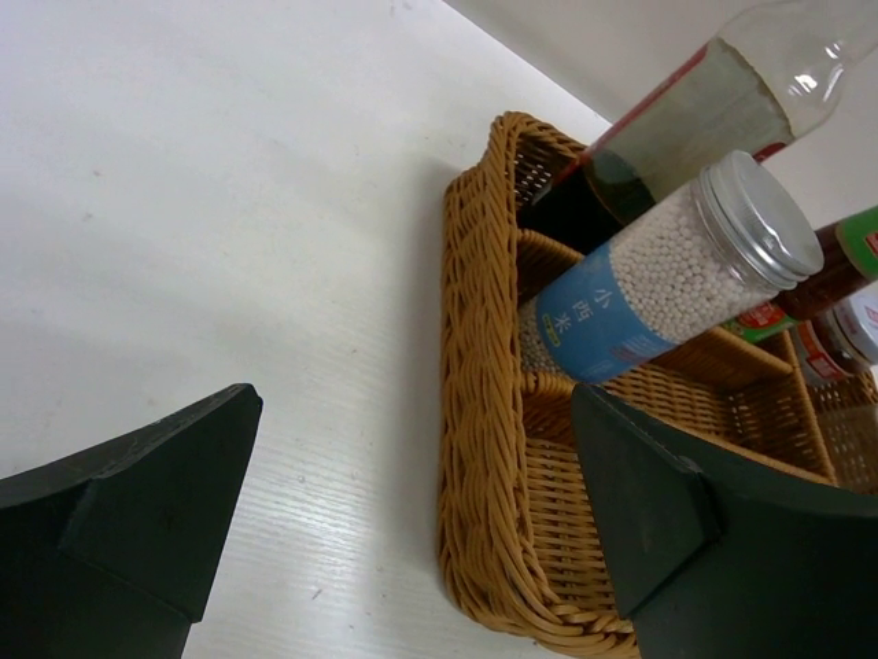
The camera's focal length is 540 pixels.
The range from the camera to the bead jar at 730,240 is 19.8 cm.
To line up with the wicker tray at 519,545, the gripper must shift right.
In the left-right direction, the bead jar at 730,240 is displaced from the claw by 11.7 cm to the right.
